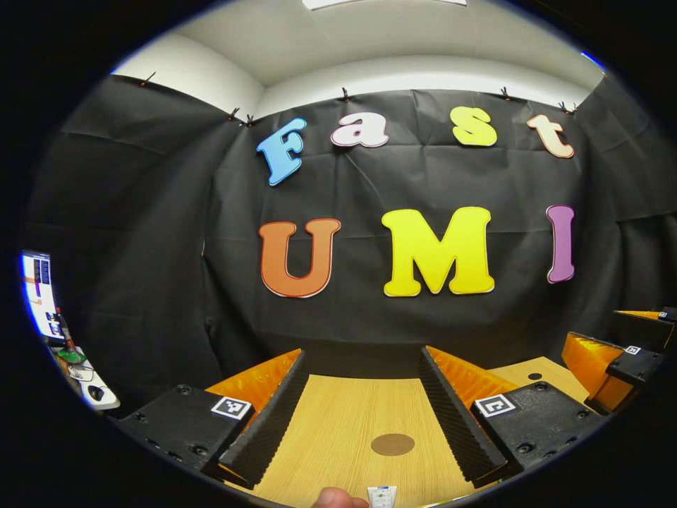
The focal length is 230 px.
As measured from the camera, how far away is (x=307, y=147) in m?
0.845

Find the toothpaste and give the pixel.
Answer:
[381,497]

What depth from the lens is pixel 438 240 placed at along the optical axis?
63.4 centimetres

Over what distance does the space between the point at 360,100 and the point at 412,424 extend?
4.474 feet

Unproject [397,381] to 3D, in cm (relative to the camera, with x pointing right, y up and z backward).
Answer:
(16.4, -43.8, -55.4)

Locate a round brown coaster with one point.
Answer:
[392, 444]

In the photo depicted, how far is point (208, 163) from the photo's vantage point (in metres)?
0.789

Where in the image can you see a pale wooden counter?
[340, 423]

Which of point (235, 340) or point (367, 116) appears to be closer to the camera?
point (235, 340)

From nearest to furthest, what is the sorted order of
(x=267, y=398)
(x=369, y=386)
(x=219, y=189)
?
(x=267, y=398) → (x=369, y=386) → (x=219, y=189)

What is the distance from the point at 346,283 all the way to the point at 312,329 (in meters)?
0.195

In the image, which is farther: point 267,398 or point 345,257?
point 345,257

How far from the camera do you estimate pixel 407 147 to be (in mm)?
730

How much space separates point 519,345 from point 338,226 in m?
0.793

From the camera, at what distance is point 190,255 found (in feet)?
2.194

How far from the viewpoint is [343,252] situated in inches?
27.84

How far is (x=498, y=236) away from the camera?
22.42 inches

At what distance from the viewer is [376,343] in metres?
0.600

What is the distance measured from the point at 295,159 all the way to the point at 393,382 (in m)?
0.986

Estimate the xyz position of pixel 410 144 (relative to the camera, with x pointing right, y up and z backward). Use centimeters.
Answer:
(26.3, 48.3, -72.9)
